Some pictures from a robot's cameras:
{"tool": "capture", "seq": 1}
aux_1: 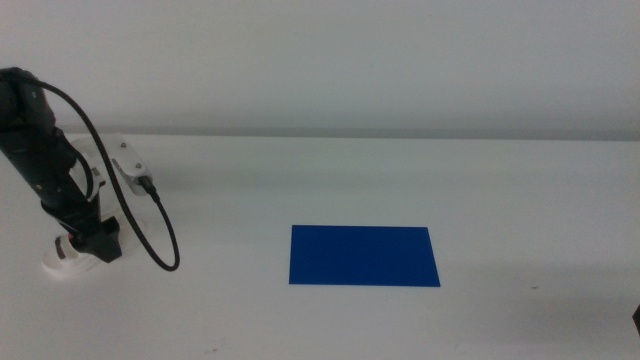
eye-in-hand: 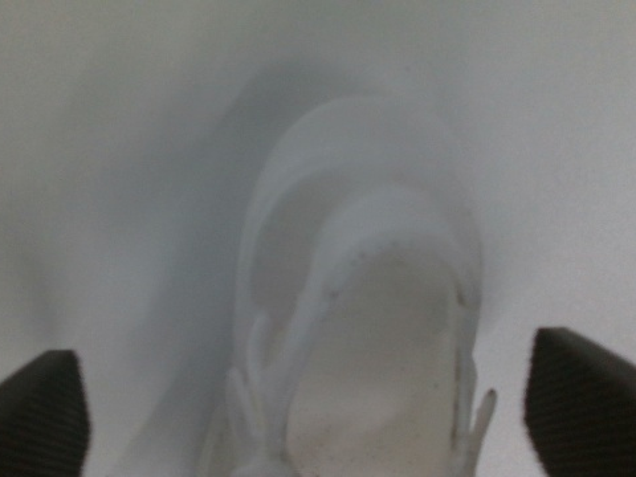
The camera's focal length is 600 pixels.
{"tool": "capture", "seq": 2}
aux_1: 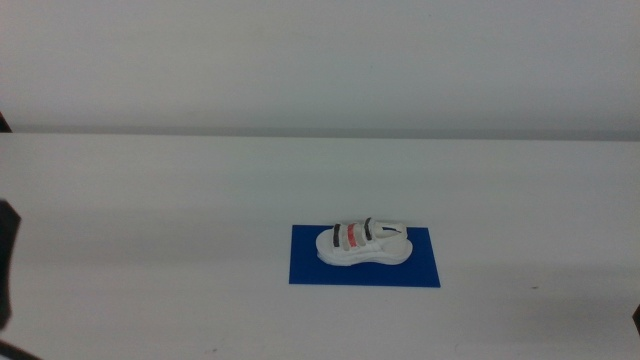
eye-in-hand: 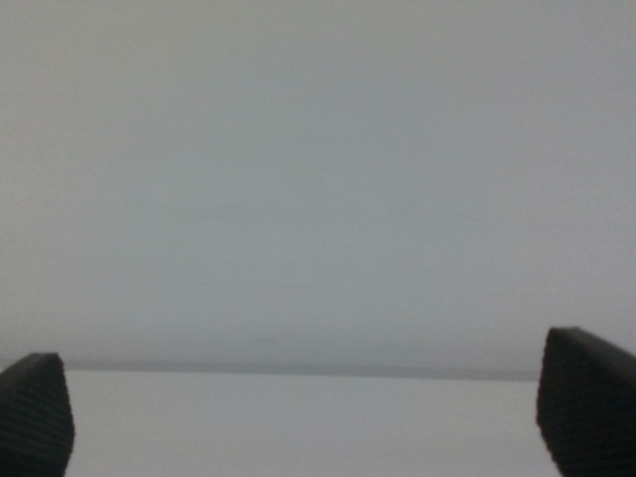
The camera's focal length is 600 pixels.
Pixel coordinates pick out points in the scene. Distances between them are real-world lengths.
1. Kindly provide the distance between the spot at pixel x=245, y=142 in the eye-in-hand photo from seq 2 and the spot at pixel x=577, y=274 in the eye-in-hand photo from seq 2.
40.1 centimetres.
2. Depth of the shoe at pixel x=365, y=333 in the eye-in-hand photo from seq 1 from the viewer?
13.3 centimetres.
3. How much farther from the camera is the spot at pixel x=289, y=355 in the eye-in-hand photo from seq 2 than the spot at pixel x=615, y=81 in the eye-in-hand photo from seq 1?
55.3 centimetres.
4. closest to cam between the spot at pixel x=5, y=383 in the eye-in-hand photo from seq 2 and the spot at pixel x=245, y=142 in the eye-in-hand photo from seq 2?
The spot at pixel x=5, y=383 in the eye-in-hand photo from seq 2.
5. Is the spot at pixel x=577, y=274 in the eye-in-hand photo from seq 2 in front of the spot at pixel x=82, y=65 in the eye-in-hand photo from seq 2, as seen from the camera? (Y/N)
N.
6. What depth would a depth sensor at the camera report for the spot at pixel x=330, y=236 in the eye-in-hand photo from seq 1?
12.7 centimetres.
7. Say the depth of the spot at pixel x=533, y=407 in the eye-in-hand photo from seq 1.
11.9 centimetres.
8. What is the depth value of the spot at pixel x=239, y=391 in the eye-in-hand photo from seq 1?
13.9 centimetres.
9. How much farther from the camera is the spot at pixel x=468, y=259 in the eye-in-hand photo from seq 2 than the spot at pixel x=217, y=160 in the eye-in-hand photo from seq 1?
54.1 centimetres.
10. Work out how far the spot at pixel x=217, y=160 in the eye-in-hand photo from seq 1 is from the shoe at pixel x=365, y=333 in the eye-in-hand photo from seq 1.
4.9 centimetres.
